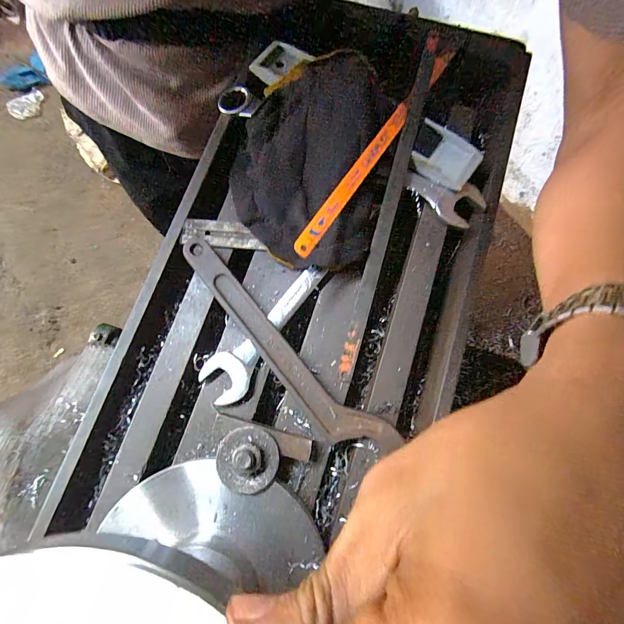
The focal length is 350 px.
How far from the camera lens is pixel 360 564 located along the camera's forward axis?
0.091 m

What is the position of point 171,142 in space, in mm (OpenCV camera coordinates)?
(-187, -225, 468)

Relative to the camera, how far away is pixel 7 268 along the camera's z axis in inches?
52.16

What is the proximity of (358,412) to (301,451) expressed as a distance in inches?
1.99

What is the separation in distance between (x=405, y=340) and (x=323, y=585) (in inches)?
8.16

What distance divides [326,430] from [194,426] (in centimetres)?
10.1

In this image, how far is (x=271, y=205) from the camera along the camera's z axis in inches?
11.79

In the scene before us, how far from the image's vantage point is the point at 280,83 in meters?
0.313

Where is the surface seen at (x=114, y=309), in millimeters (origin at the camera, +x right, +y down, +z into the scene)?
(-766, -8, 1369)

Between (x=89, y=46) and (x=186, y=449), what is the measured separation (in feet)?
1.434

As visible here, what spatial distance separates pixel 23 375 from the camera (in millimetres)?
1199

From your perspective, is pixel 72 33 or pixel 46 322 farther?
pixel 46 322

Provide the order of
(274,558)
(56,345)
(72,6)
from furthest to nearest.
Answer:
1. (56,345)
2. (72,6)
3. (274,558)

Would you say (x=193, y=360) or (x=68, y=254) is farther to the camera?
(x=68, y=254)

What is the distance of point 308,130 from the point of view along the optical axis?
0.982ft

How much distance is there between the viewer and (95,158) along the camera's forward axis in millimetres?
1270

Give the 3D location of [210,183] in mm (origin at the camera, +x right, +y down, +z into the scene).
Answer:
(-91, -115, 315)

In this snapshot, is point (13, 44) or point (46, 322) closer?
point (46, 322)

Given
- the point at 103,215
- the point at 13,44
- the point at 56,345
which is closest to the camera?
the point at 56,345

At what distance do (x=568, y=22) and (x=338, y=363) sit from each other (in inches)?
10.56

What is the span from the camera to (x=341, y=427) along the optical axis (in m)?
0.261

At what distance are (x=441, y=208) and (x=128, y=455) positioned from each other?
0.318 m

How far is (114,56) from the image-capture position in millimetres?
387
